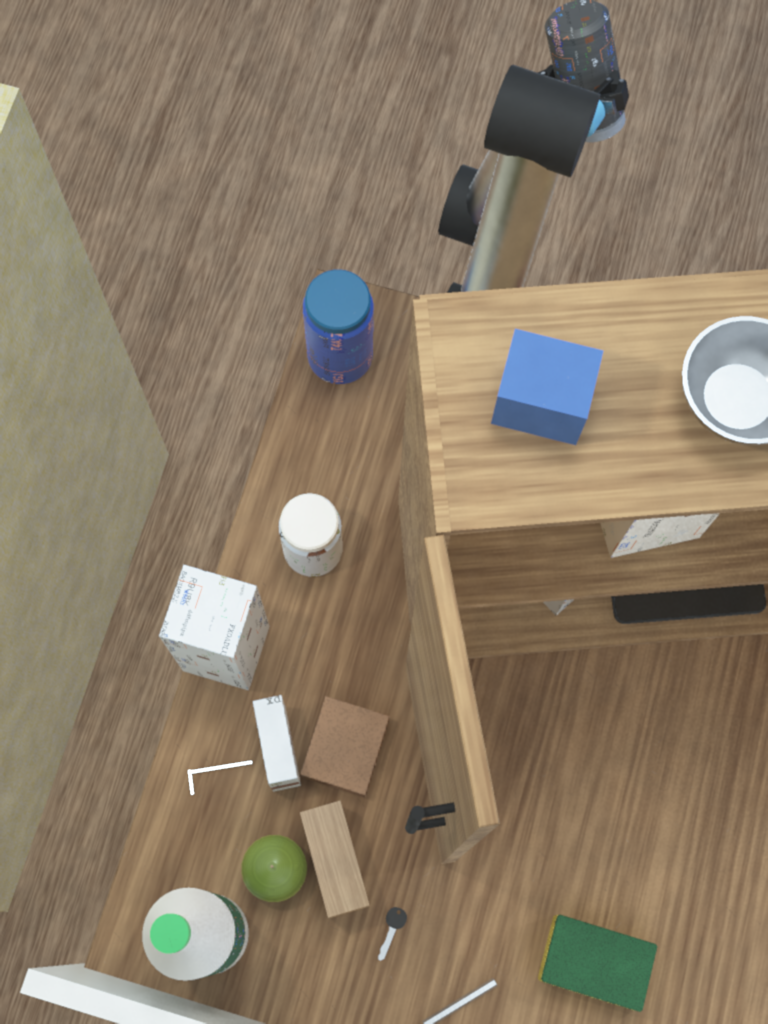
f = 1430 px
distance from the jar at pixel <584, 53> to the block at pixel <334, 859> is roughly 2.8ft
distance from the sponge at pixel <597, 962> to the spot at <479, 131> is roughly 5.8ft
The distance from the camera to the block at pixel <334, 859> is 4.5ft.
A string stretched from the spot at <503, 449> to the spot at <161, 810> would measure 2.0ft.
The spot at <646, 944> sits 4.5ft from the camera.
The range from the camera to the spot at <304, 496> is 4.6ft.
